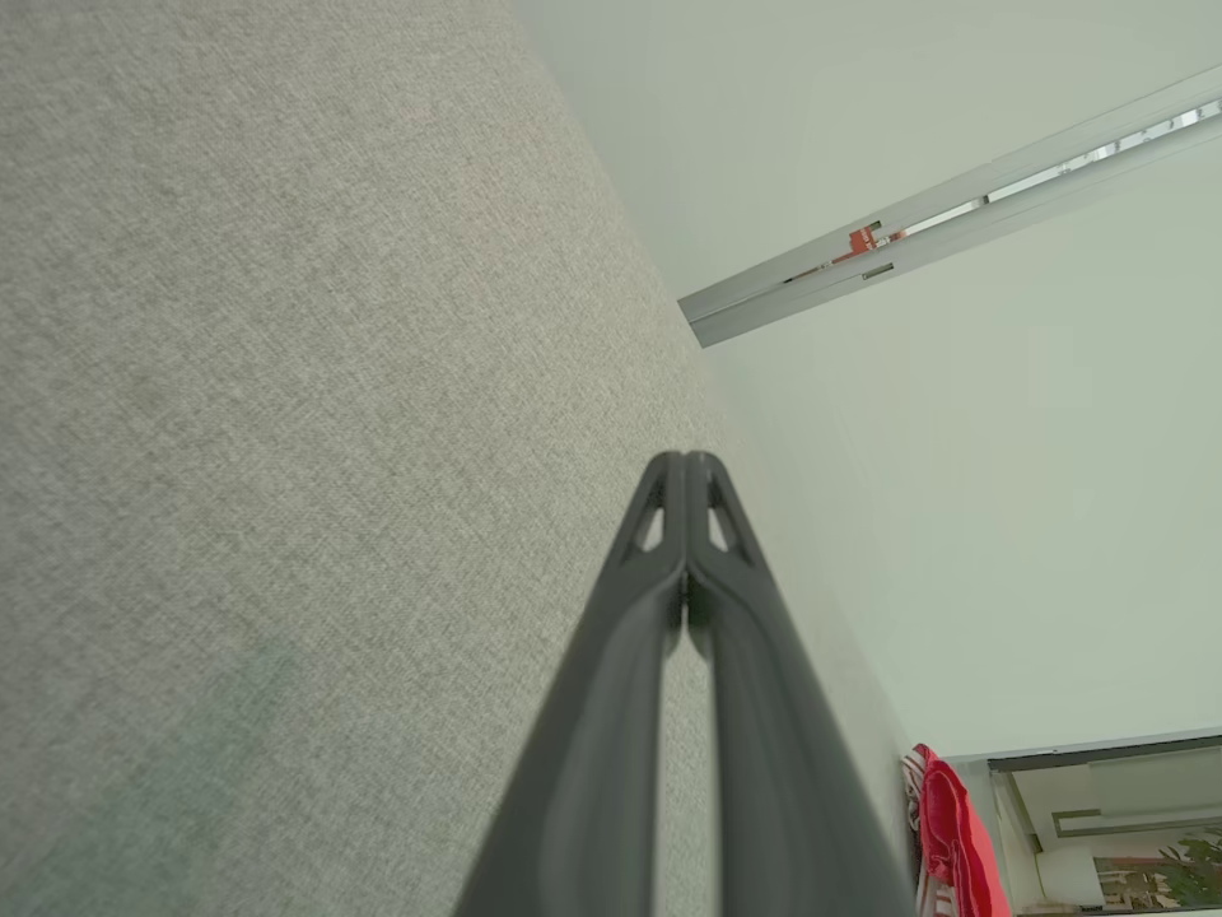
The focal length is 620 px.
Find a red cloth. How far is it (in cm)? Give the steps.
Position in the image: (956, 848)
Edges: (921, 842), (983, 825)
Size in the image = sqrt((983 - 921)**2 + (842 - 825)**2) = 64 px
Actual size ~ 5.3 cm
Depth = focal length * actual size / size in the image = 620 * 5.3 / 64 = 51.3 cm
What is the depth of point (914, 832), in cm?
54.3
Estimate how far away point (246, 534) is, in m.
0.14
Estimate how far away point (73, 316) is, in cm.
12.6
